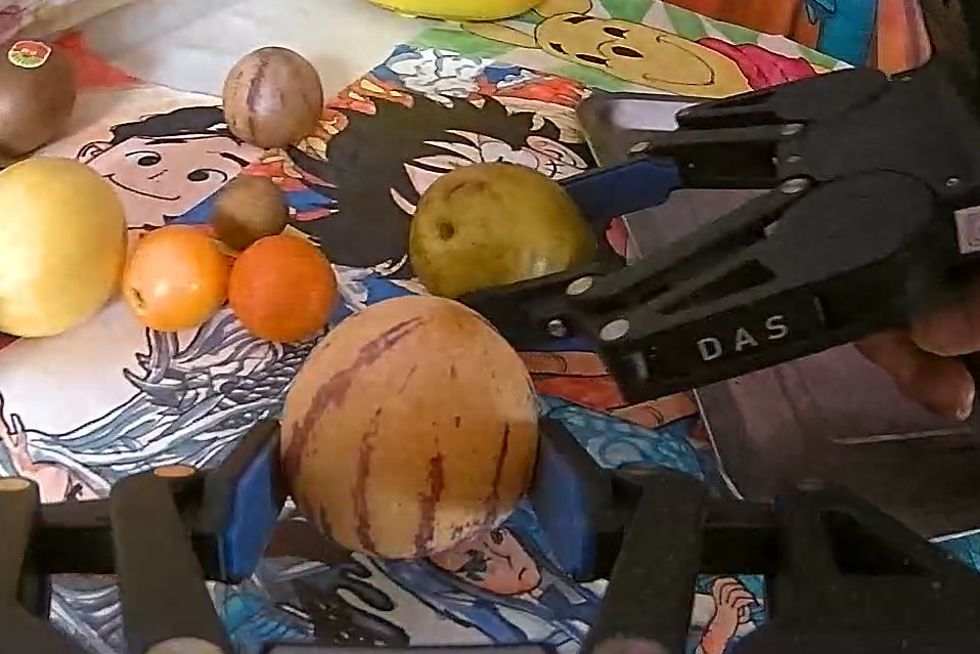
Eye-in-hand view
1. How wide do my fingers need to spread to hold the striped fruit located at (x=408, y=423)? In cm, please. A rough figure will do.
roughly 5 centimetres
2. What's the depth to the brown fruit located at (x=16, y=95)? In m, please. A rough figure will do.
Roughly 0.29 metres from the viewpoint.
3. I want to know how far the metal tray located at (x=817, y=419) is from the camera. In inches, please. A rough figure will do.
Roughly 9 inches from the viewpoint.
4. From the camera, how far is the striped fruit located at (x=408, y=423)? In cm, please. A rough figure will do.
The striped fruit located at (x=408, y=423) sits about 12 centimetres away.
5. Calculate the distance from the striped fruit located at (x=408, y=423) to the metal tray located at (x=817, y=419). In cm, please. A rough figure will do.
That's roughly 17 centimetres.
